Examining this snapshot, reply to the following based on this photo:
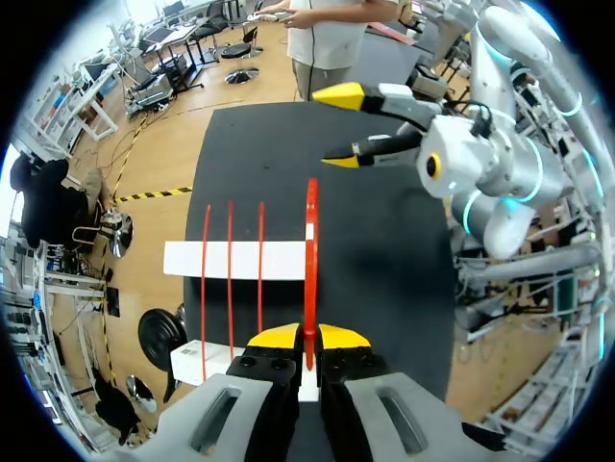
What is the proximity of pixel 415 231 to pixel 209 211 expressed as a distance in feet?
1.672

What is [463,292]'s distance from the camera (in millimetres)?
995

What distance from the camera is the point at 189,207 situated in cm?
44.0

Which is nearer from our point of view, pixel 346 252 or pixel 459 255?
pixel 346 252

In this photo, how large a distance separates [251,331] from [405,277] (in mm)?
371

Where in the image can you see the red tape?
(309, 242)

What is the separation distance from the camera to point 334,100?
161mm

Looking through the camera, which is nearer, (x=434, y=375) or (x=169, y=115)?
(x=434, y=375)

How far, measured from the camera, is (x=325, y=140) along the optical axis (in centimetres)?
50.9

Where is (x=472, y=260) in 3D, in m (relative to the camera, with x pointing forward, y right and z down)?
(0.940, 0.960, 0.134)

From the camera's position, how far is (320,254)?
440mm

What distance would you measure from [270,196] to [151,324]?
2.811 feet

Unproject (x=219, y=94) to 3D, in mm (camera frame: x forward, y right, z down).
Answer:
(1504, -922, -1426)

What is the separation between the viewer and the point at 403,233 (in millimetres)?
465

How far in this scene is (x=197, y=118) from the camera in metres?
1.414

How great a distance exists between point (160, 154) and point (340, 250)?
180.4 centimetres

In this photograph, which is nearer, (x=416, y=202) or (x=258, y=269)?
(x=258, y=269)

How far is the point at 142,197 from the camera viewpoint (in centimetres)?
121.6
